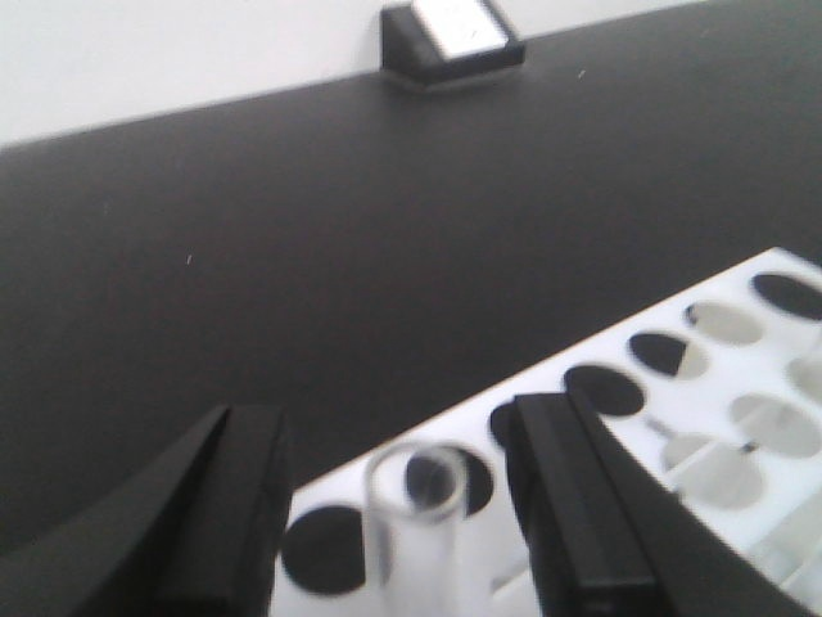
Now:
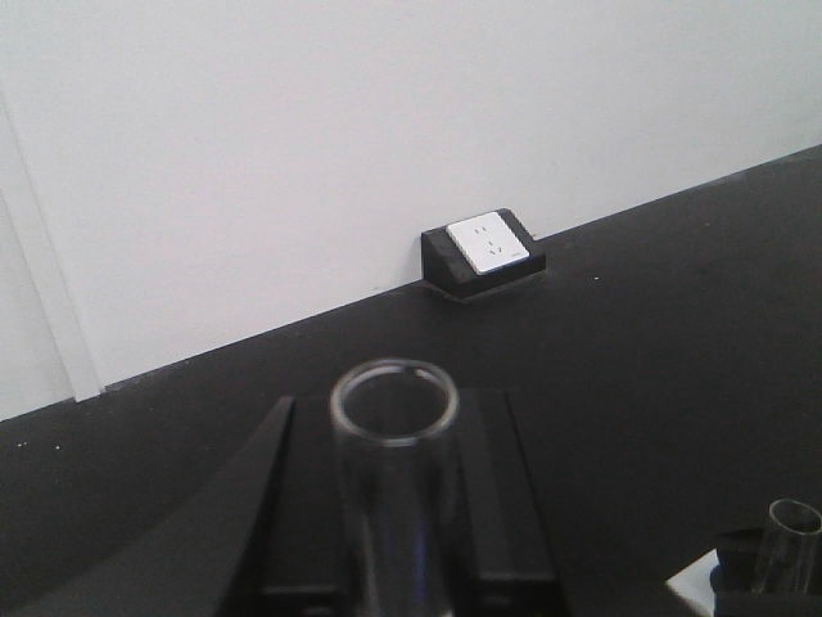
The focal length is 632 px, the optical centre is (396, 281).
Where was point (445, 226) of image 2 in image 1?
[410, 2]
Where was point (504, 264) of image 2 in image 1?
[477, 50]
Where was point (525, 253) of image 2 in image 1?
[503, 40]
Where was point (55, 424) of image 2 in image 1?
out of view
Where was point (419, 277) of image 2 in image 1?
[376, 61]
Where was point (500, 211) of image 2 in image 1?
out of view
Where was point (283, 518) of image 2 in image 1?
on the gripper
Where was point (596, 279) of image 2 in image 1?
[581, 75]
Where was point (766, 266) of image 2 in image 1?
[770, 69]
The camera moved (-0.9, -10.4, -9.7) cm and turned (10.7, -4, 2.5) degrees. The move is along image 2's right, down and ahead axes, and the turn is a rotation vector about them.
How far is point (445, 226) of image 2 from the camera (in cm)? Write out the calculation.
In image 1: (410, 2)
Lens distortion: small
Corrected for the turn = (410, 2) rotated by (-10.7, 4, -2.5) degrees = (443, 132)
Disparity in y = 132 - 226 = -94 px
Pixels from centre = 132 - 281 = -149 px
Depth = (focal length · move down - pixels from centre · move ahead) / disparity = (632 · (-10.4) - (-149) · (-9.7)) / (-94) = (-6572.8 - 1445.3) / (-94) = -8018.1 / (-94) = 85.3 cm
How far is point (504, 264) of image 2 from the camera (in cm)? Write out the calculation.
In image 1: (477, 50)
Lens distortion: small
Corrected for the turn = (477, 50) rotated by (-10.7, 4, -2.5) degrees = (510, 171)
Disparity in y = 171 - 264 = -93 px
Pixels from centre = 171 - 281 = -110 px
Depth = (focal length · move down - pixels from centre · move ahead) / disparity = (632 · (-10.4) - (-110) · (-9.7)) / (-93) = (-6572.8 - 1067) / (-93) = -7639.8 / (-93) = 82.1 cm
